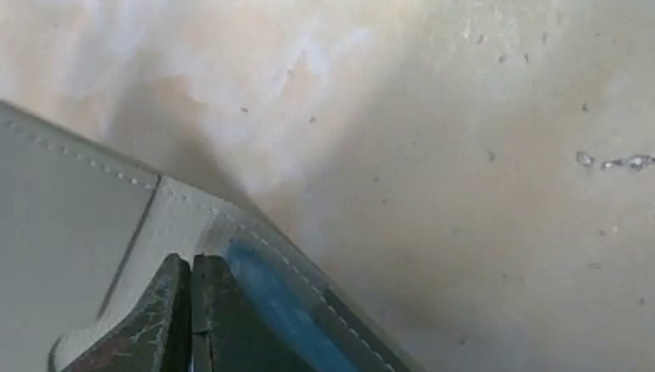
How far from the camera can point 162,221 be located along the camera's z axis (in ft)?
0.509

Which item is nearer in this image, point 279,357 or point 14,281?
point 279,357

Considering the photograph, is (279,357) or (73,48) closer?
(279,357)

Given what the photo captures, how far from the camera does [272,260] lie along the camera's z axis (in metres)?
0.147

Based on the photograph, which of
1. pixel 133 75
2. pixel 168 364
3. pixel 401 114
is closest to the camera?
pixel 168 364

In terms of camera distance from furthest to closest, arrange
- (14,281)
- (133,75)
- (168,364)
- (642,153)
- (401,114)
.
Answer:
(133,75)
(14,281)
(401,114)
(642,153)
(168,364)

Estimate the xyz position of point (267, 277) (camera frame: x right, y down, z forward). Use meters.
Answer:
(-0.012, 0.018, 0.144)

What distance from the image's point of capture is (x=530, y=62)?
0.398ft

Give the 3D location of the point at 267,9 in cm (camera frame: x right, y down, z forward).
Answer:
(-1.3, -3.7, 15.3)

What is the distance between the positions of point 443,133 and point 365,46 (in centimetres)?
2.3

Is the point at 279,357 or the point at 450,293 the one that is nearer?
the point at 279,357

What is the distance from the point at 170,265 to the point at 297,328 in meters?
0.026

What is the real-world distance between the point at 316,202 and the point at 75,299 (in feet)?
0.198

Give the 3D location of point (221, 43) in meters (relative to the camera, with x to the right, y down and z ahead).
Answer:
(-0.024, -0.032, 0.161)

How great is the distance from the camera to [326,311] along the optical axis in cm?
14.0

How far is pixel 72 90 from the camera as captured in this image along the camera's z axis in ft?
0.636

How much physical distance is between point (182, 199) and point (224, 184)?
0.034ft

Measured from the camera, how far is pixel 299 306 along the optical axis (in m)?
0.140

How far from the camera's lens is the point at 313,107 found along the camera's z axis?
0.146 m

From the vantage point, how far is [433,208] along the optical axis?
13.0 centimetres

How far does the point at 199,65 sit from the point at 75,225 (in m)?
0.045

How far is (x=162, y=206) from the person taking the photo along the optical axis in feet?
0.506

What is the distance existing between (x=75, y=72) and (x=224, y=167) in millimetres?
63
